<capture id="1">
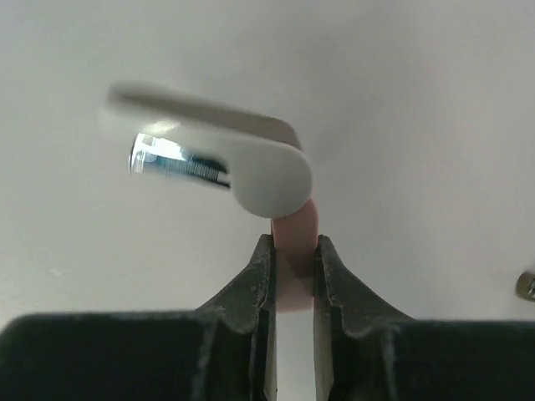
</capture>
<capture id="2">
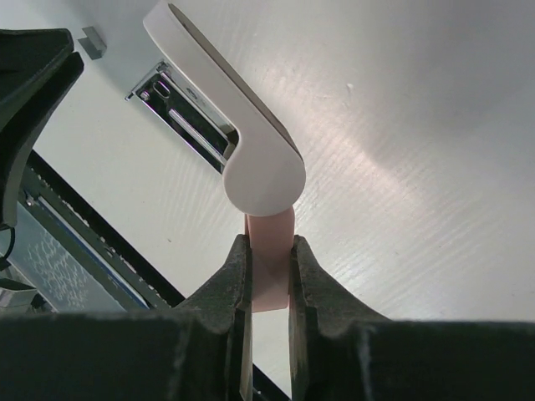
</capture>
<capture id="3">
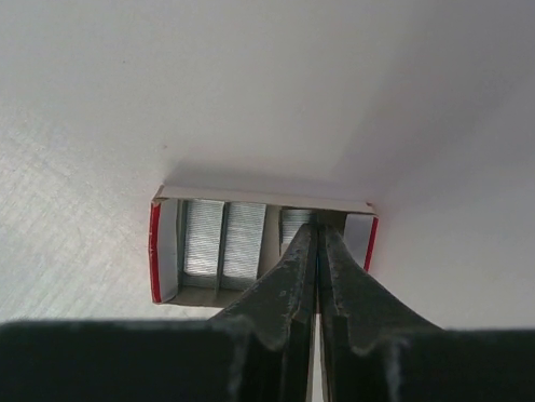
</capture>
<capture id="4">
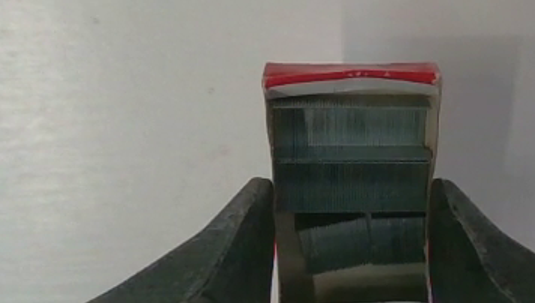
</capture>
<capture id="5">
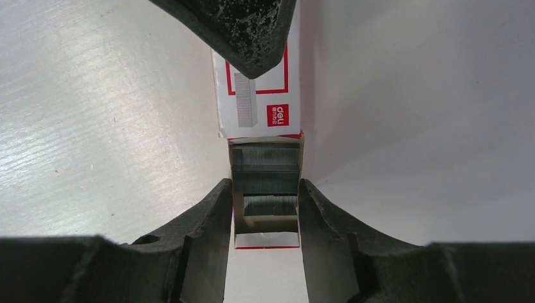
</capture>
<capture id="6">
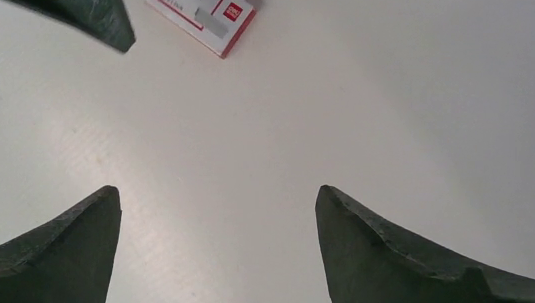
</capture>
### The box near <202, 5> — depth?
The camera is 28.7 centimetres from the box near <202, 5>.

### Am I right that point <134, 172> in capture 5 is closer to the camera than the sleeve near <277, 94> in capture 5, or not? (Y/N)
N

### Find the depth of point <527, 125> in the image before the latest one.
About 14.0 centimetres from the camera.

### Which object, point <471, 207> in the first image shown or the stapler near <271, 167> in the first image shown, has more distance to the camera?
Point <471, 207> in the first image shown is the farther one.

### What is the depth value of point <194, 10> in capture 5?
Close to 6.5 centimetres.

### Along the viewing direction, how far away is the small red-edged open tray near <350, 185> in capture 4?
Around 14.0 centimetres.

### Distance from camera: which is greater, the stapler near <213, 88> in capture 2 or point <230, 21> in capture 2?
Looks like point <230, 21> in capture 2.

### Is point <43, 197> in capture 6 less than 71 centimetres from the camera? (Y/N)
Y

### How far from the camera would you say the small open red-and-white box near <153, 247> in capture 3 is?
Somewhere near 14.8 centimetres.

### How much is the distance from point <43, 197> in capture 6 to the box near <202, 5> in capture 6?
Best guess: 19.0 centimetres.

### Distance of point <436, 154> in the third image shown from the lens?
It's 14.2 centimetres away.

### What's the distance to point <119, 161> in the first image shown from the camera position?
Estimated at 17.3 centimetres.

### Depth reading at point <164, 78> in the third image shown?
Roughly 13.7 centimetres.

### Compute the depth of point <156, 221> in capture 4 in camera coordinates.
I'd estimate 18.7 centimetres.

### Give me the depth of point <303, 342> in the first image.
The depth is 23.4 centimetres.

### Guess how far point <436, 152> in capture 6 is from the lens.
Close to 27.3 centimetres.

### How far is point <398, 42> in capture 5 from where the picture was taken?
It's about 12.7 centimetres away.

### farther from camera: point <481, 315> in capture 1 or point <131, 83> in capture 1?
Point <481, 315> in capture 1 is the farther one.

